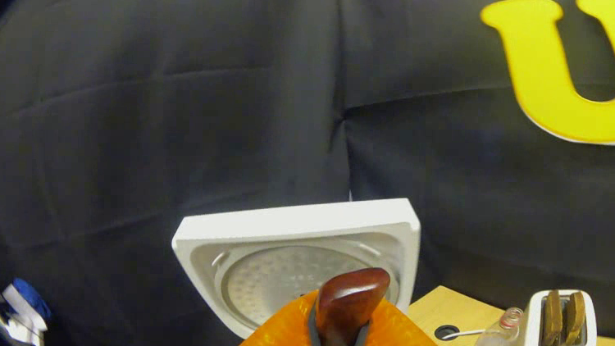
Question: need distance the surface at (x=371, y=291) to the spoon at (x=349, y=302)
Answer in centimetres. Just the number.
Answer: 1.0

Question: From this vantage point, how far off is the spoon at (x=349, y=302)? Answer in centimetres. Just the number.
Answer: 9.0

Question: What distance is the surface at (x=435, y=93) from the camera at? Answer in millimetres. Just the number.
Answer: 481

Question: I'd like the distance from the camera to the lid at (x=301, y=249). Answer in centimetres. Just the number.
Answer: 23.1

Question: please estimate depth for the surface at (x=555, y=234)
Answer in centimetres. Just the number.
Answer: 33.0

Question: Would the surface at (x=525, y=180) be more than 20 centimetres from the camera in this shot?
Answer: yep

